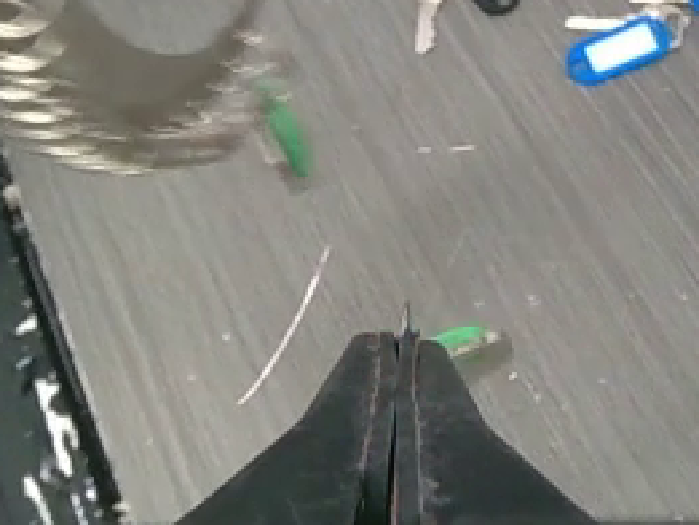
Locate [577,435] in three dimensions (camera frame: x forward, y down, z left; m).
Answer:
(0.423, 0.070, -0.092)

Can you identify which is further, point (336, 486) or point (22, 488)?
point (22, 488)

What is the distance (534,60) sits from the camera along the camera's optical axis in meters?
0.481

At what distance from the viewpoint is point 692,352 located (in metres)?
0.423

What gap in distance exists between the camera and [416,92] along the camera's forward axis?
0.490 m

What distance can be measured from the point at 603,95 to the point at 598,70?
0.038 ft

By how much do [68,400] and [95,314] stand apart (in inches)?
1.59

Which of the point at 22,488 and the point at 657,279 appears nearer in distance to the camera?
the point at 657,279

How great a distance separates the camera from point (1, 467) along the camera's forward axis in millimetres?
477

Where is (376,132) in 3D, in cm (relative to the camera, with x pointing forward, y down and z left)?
(48.8, -6.0, -1.3)

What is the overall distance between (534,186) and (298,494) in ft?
1.265

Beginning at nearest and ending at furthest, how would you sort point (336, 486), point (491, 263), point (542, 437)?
point (336, 486) < point (542, 437) < point (491, 263)

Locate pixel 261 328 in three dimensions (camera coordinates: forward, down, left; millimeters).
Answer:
(470, 29, 38)

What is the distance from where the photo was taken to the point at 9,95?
19.2cm

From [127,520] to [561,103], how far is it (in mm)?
264

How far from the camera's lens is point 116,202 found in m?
0.508

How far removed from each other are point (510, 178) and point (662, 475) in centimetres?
14.3

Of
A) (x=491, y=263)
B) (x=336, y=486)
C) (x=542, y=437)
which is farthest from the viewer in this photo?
(x=491, y=263)

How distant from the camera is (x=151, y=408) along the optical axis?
470 millimetres

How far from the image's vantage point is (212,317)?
1.565 feet

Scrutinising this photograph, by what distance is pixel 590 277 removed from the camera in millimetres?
443

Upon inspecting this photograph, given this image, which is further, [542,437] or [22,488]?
[22,488]

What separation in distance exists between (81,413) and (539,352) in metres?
0.205
